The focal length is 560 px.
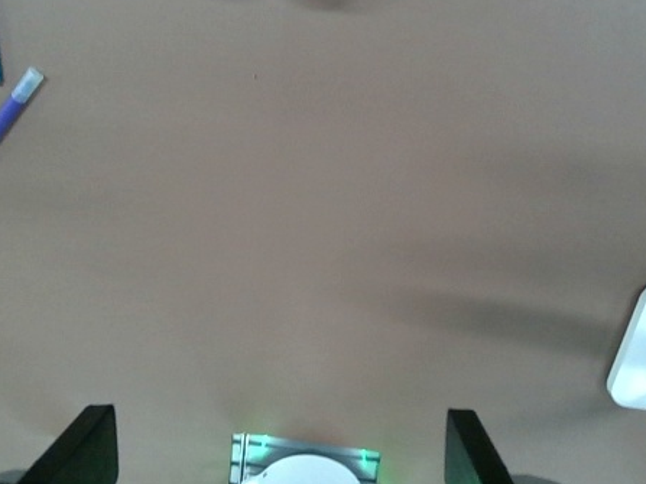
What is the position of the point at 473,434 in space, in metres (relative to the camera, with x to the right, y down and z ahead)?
(0.035, 0.045, 0.133)

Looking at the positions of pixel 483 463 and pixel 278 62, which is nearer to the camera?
pixel 483 463

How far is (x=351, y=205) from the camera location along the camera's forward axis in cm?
60.5

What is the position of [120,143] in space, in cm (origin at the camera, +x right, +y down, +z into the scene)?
(-21.5, -10.5, 59.0)

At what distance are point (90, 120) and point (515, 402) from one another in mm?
595

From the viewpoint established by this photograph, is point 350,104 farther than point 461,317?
No

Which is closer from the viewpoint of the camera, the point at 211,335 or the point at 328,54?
the point at 328,54

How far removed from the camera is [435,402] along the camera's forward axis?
70.6cm

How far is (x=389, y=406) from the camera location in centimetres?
71.2

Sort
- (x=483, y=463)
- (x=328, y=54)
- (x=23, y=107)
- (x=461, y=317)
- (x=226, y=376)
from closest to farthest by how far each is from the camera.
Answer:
1. (x=483, y=463)
2. (x=328, y=54)
3. (x=23, y=107)
4. (x=461, y=317)
5. (x=226, y=376)

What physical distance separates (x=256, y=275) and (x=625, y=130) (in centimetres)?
42.0

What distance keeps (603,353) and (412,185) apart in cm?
31.3

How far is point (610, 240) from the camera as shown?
605 millimetres

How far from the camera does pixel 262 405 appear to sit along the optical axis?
72.3 centimetres

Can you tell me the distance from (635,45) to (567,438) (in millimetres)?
480

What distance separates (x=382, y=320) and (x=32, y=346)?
43.9 cm

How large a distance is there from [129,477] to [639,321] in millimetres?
688

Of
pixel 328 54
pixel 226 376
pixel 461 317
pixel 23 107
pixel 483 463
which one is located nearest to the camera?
pixel 483 463

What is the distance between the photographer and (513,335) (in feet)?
2.168

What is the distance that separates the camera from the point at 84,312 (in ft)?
2.234

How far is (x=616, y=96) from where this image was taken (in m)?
0.543

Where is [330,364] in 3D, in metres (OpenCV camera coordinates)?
(0.009, 0.150, 0.691)

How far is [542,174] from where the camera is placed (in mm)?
579
